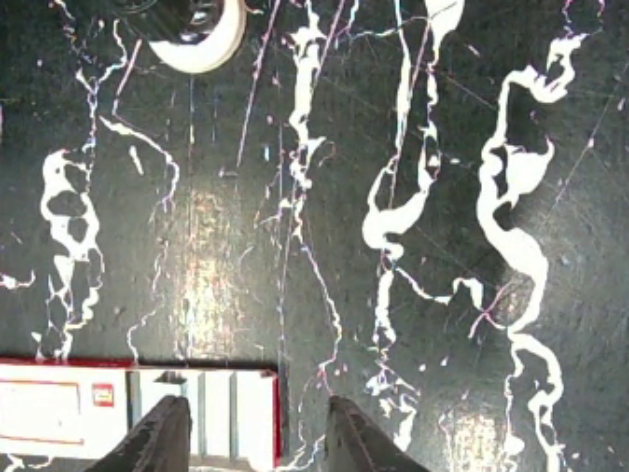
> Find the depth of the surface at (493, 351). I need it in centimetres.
About 26.3 cm
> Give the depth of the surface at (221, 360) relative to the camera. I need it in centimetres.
About 28.4 cm
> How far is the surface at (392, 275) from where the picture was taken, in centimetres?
About 26.8 cm
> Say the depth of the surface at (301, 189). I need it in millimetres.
About 273 mm
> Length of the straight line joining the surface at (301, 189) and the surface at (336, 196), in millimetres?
About 13 mm
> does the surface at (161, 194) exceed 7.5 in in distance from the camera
Yes
